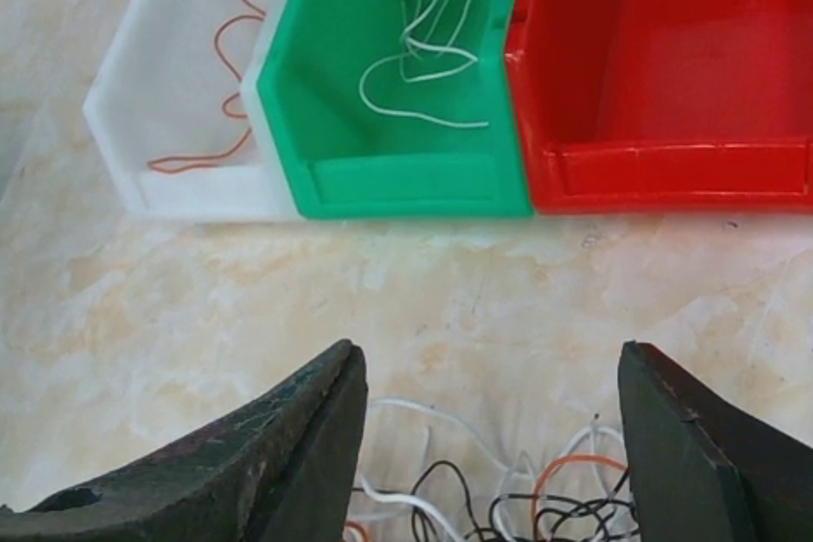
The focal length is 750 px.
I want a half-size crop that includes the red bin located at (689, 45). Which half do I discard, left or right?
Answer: Left
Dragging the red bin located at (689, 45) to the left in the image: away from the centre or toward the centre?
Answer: Toward the centre
